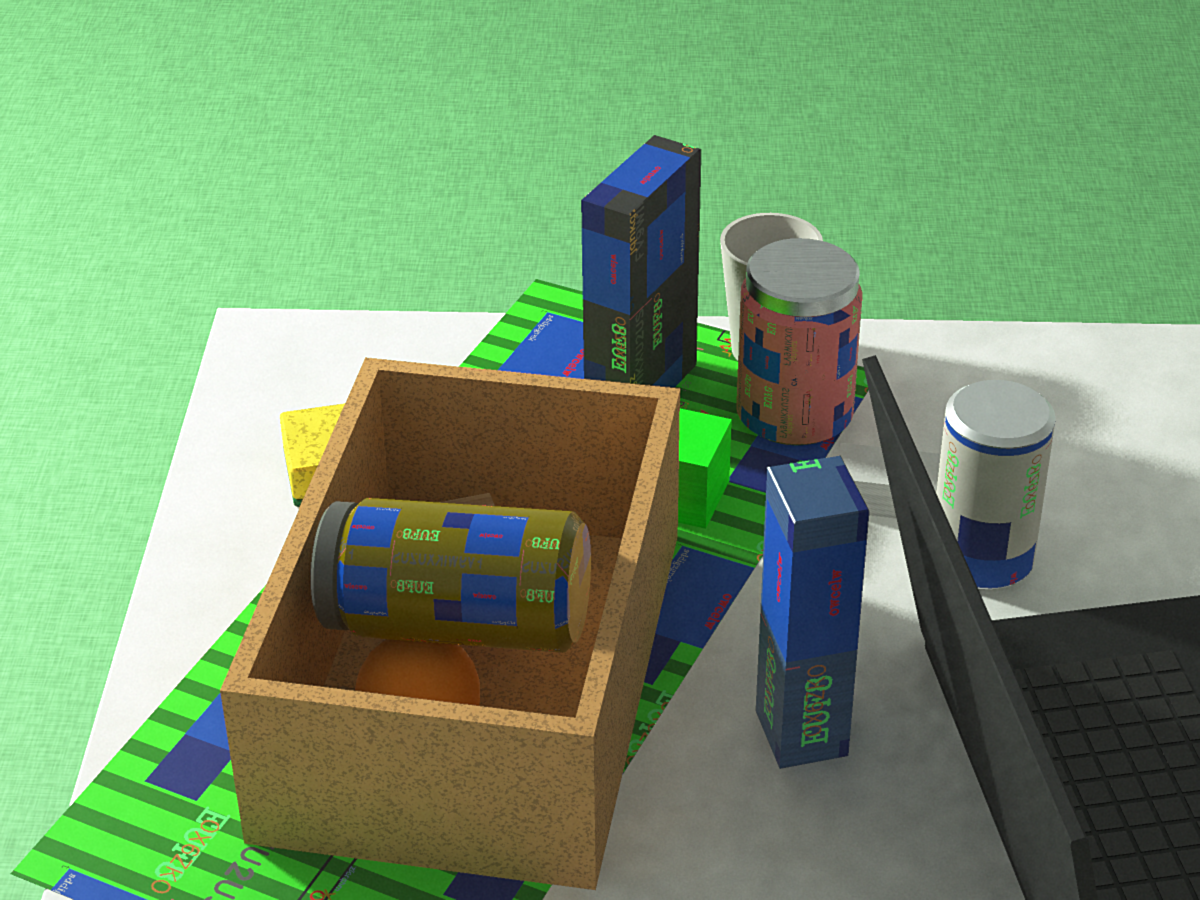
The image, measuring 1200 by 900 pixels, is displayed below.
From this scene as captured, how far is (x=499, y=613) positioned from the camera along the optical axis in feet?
4.043

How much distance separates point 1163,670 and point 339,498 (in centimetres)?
50.2

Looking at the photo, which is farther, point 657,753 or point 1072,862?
point 657,753

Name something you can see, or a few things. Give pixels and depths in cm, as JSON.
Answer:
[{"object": "box", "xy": [643, 267], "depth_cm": 148.6}, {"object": "can", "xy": [996, 477], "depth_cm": 136.8}]

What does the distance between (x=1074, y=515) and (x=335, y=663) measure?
0.491 metres

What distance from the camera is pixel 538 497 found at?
1.457 meters

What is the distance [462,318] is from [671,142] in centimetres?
24.0

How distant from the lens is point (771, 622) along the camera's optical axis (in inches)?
50.21

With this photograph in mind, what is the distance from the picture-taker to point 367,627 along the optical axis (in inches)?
49.51

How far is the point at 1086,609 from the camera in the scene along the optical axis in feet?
4.584

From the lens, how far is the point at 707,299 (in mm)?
2800

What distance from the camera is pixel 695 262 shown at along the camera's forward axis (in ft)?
5.106

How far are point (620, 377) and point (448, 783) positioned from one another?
0.403 meters

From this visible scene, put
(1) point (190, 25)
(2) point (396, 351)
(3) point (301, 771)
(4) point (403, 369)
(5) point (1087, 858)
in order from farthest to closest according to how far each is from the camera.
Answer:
1. (1) point (190, 25)
2. (2) point (396, 351)
3. (4) point (403, 369)
4. (3) point (301, 771)
5. (5) point (1087, 858)

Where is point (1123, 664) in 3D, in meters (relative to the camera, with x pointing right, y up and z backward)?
(0.313, -0.128, -1.358)

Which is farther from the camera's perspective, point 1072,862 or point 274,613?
point 274,613

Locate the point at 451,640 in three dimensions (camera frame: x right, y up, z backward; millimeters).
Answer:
(-82, -106, -1257)

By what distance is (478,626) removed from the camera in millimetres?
1240
